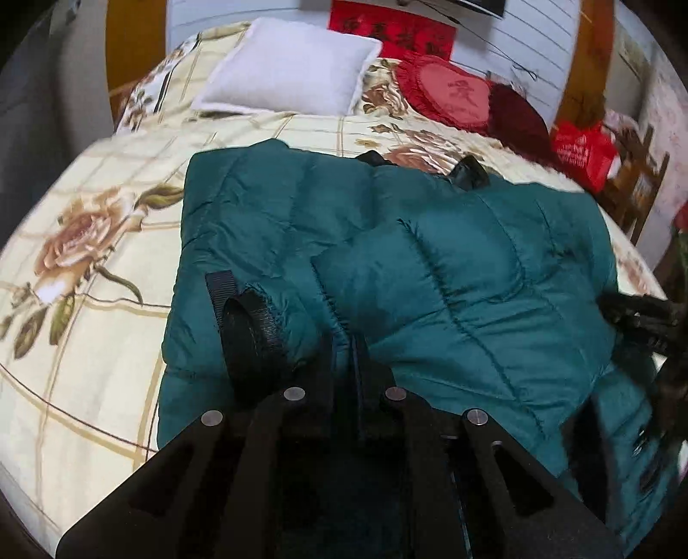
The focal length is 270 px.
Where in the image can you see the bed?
(86, 344)

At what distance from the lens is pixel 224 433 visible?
0.192ft

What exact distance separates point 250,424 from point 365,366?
4.5 centimetres

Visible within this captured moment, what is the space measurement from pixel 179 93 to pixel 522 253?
0.85 meters

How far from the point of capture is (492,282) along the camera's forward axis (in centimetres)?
13.2

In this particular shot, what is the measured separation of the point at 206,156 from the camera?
18.3cm

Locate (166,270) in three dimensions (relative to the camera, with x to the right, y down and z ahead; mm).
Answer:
(-137, -9, 176)

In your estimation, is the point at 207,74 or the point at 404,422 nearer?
the point at 404,422

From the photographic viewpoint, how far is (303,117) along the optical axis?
1.574ft

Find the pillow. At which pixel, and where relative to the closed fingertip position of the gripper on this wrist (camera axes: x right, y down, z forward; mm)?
(284, 64), offset (-135, -550, 332)

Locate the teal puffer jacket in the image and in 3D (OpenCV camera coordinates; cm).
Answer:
[451,266], at (5.8, -0.8, 13.1)

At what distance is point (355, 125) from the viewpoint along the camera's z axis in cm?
45.9

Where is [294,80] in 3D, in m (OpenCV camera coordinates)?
(-0.107, -0.465, 0.477)

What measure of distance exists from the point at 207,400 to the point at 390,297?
9.6cm

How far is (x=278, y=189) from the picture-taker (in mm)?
163

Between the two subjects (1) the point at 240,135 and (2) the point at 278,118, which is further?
(2) the point at 278,118

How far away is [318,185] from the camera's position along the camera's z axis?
171 mm

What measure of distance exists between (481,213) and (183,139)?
0.47 meters

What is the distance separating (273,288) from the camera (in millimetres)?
110
